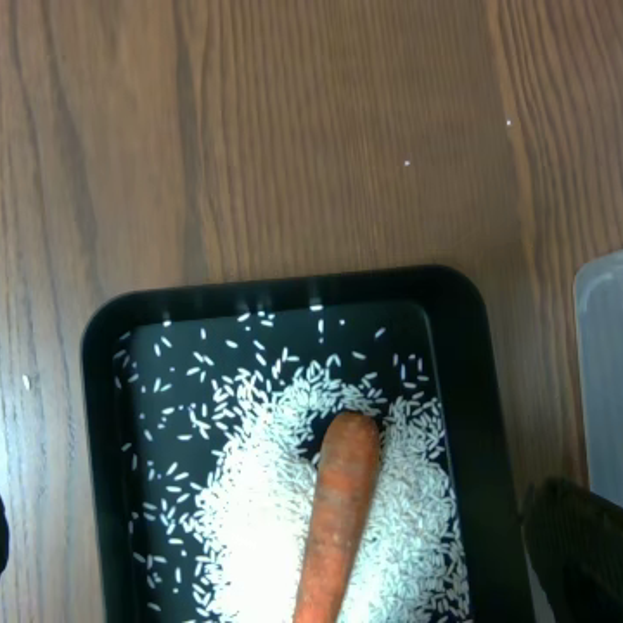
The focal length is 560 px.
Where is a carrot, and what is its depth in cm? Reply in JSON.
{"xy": [352, 440], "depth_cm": 26.5}
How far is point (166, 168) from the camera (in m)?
0.293
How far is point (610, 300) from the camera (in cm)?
30.0
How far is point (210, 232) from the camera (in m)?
0.292
